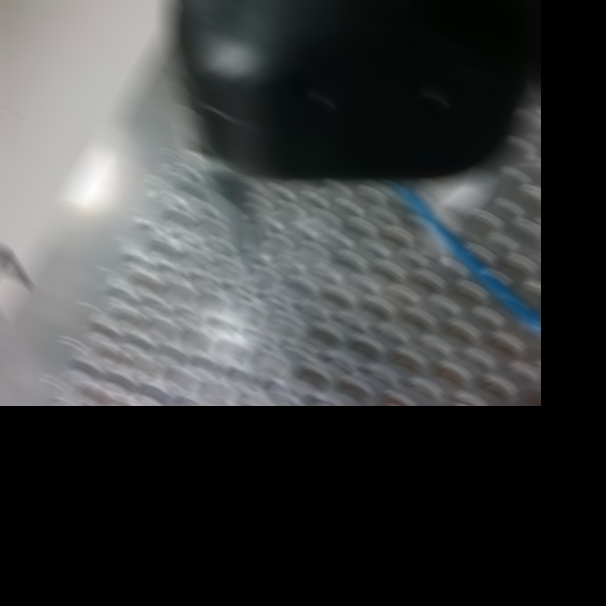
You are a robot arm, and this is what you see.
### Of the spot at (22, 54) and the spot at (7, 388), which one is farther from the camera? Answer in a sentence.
The spot at (22, 54) sits farther back.

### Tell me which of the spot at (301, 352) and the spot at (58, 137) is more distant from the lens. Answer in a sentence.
It's the spot at (58, 137).

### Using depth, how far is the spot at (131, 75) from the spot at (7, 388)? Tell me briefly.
Approximately 122.4 centimetres.

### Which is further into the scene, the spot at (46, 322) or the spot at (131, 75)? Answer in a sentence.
It's the spot at (131, 75).

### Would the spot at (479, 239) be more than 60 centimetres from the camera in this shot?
No.

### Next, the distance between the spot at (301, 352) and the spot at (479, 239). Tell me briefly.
Best guess: 10.6 centimetres.

